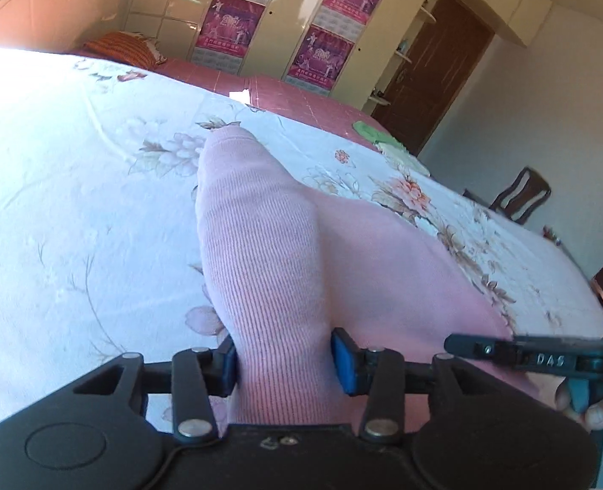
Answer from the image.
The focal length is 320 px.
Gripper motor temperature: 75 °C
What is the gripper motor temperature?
75 °C
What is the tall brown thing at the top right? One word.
Door
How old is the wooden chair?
The photo doesn't show how old the chair is.
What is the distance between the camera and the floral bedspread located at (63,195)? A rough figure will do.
~18 centimeters
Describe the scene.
A black gripper is at a piece of pink ribbed fabric lying on a white floral cloth. Behind it are cream panels with posters, a reddish surface with an orange cushion, a brown door and a dark wooden chair.
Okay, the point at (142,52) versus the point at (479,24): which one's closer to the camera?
the point at (142,52)
